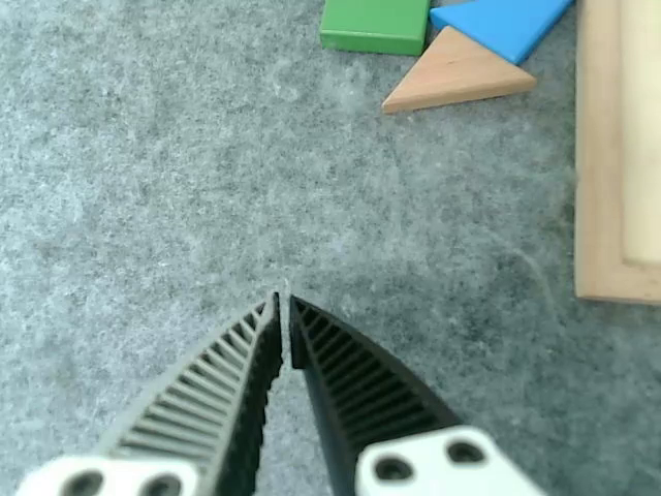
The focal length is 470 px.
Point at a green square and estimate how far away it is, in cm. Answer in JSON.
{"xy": [374, 23], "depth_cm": 9.6}
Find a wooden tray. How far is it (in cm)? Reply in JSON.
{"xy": [600, 154], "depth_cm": 8.6}
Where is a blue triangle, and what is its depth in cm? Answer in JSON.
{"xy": [497, 21], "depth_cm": 9.4}
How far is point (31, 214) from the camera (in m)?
0.103
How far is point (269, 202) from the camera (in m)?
0.097
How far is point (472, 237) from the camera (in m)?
0.091
